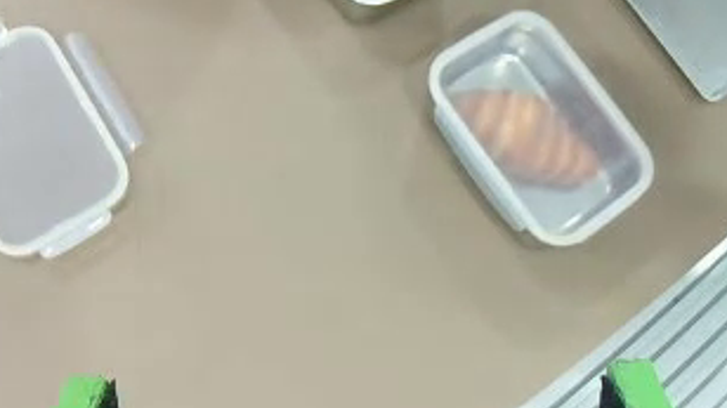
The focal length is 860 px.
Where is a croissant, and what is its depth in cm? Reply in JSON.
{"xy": [520, 130], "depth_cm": 75.0}
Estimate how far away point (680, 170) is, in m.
0.767
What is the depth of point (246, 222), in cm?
69.0
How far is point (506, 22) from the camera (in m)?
0.722
